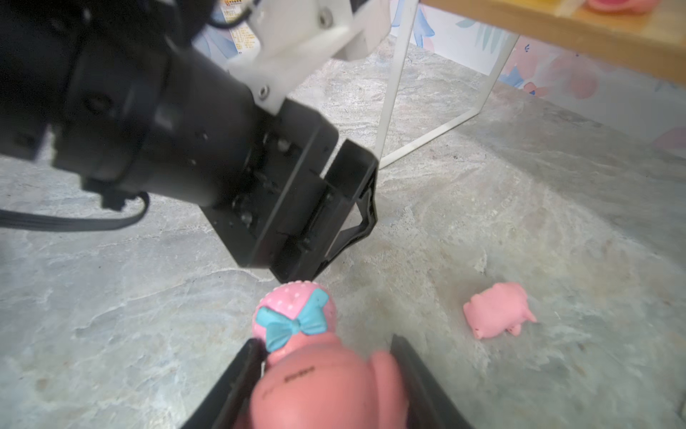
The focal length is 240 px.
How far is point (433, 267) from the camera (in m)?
0.215
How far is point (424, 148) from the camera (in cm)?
31.0
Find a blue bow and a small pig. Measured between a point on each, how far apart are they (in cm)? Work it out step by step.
Blue bow: pixel (308, 324), depth ≈ 8.3 cm
Small pig: pixel (496, 310), depth ≈ 16.8 cm
Difference in the image plane ≈ 12.8 cm
Depth difference = 16.8 - 8.3 = 8.5 cm
Straight-line distance = √(difference in the image plane² + depth difference²) = √(12.8² + 8.5²) = 15.4 cm
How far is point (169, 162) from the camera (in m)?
0.083
